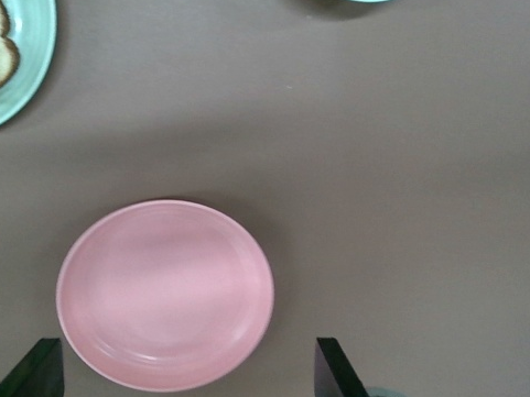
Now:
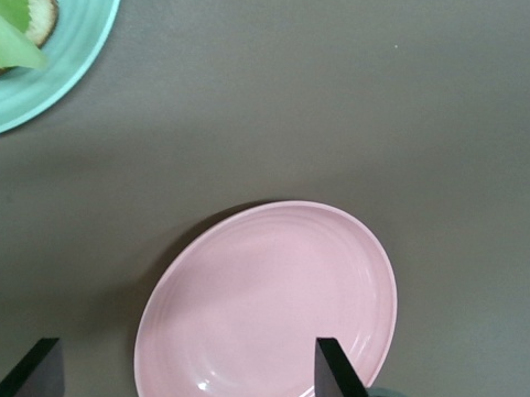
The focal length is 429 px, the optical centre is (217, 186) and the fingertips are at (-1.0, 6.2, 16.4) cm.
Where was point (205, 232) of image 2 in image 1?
[104, 218]
